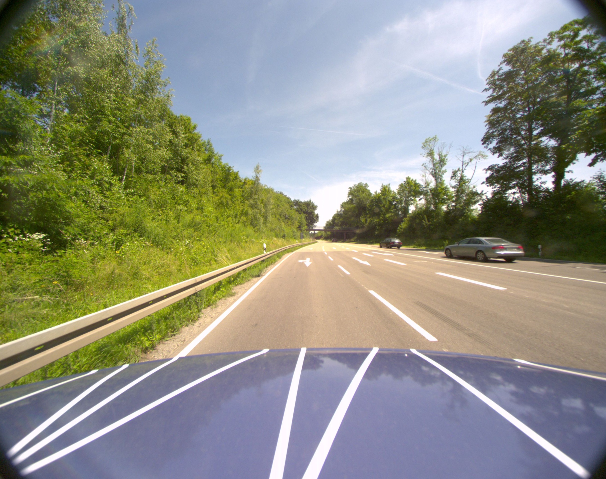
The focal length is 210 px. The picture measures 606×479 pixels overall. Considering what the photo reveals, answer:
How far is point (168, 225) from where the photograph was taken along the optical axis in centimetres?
1215

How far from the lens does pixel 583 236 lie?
51.9ft

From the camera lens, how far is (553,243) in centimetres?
1704

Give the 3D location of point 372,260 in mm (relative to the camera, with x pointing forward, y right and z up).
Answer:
(15334, 4905, -1375)

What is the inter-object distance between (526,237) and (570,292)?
19.3m

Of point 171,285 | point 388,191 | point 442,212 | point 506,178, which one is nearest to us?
point 171,285

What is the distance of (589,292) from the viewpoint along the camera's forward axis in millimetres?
5964

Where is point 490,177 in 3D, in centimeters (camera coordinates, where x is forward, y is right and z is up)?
(2421, 2122, 735)

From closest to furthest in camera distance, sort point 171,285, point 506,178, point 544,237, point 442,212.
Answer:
1. point 171,285
2. point 544,237
3. point 506,178
4. point 442,212

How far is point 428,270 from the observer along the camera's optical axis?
411 inches

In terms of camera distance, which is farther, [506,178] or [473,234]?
[473,234]

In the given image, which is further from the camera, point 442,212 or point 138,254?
point 442,212

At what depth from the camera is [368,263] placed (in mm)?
14137

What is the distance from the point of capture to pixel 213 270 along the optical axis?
9912mm

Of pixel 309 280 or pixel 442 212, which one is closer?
pixel 309 280

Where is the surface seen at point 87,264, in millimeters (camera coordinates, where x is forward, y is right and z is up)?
(5510, -5622, -573)

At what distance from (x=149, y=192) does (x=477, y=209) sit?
118ft

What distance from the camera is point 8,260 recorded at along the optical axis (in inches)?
191

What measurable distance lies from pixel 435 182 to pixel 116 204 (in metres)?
41.5

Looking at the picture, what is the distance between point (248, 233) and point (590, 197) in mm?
30921

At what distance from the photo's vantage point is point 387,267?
1191 cm

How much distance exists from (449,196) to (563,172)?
14965 millimetres

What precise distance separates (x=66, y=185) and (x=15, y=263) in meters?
3.01
